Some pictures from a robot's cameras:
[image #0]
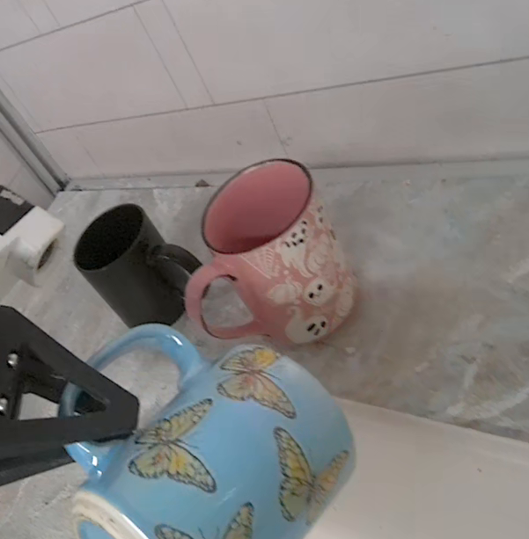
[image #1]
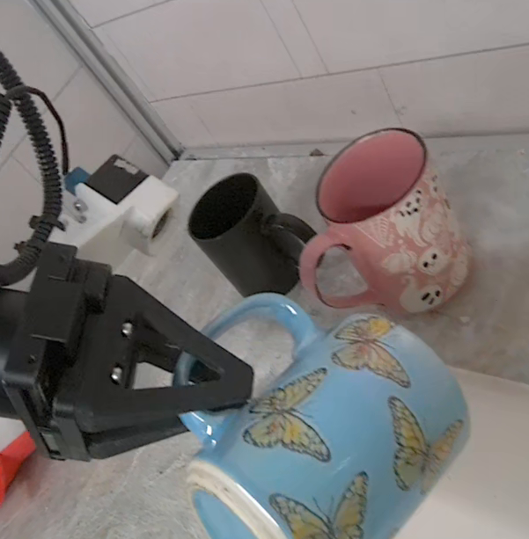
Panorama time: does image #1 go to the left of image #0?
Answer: yes
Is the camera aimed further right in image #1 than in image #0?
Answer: no
